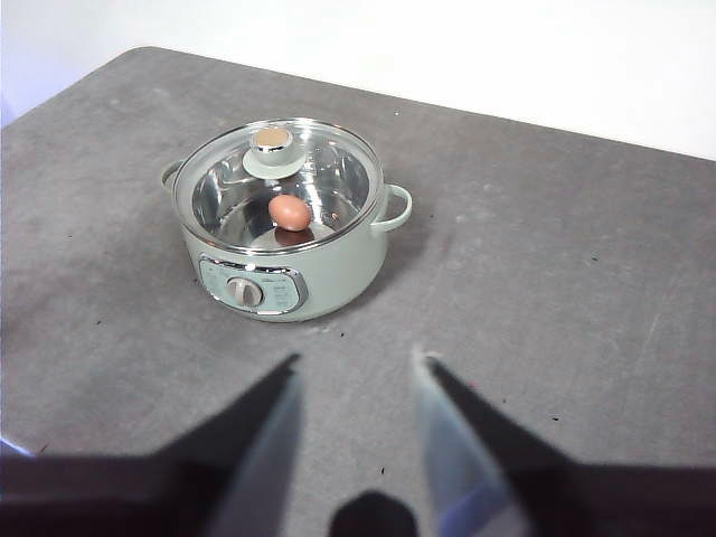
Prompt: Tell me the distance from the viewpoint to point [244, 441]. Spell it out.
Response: eighty-three millimetres

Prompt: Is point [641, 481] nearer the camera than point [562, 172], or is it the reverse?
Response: point [641, 481]

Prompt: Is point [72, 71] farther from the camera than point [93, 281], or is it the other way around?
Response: point [72, 71]

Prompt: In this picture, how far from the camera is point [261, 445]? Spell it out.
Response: eighty-seven millimetres

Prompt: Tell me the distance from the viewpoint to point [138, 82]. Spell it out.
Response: nine hundred ninety-one millimetres

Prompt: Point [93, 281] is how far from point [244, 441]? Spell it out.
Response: six hundred sixty-four millimetres

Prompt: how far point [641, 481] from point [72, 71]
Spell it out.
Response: one thousand four hundred ninety-five millimetres

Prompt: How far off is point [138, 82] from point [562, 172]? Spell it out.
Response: eight hundred six millimetres

